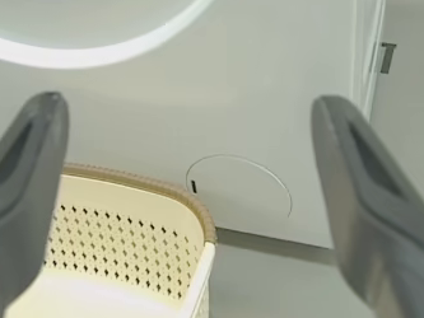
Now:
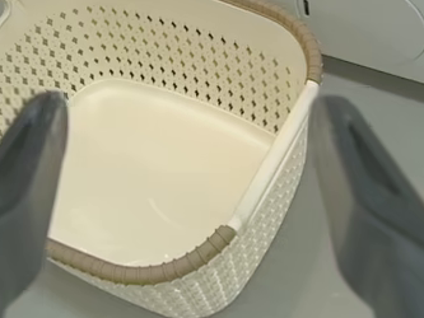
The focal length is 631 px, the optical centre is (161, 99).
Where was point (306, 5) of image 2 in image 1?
[193, 185]
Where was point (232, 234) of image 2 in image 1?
out of view
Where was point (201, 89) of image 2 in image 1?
[112, 265]
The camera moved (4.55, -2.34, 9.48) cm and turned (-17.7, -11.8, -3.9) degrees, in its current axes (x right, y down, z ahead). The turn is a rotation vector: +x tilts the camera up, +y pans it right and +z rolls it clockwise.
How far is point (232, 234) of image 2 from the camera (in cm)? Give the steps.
Match in image 1: out of view, so can't triangulate
Depth by eye ~ 36.4 cm
